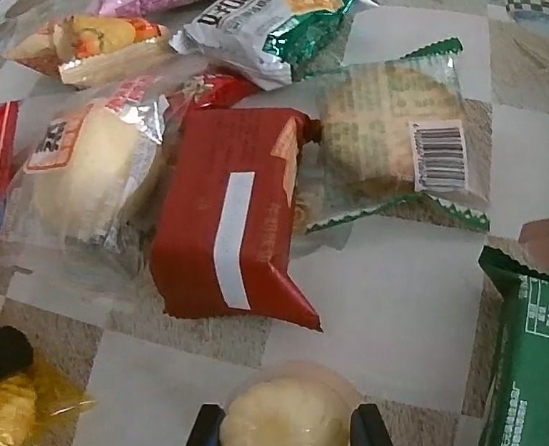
pixel x=488, y=63 camera depth ... 17.1 centimetres
pixel x=488, y=63–pixel x=3, y=107 distance ... 23.9 centimetres
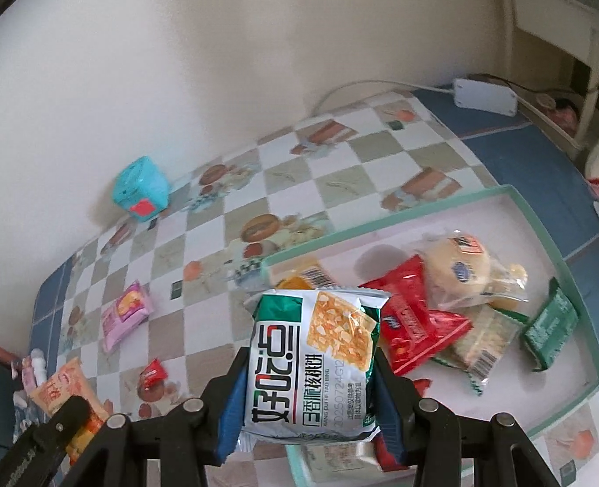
pixel x=423, y=298 camera depth ... 18.4 centimetres
pixel x=423, y=298–pixel x=437, y=157 distance ... 22.3 centimetres
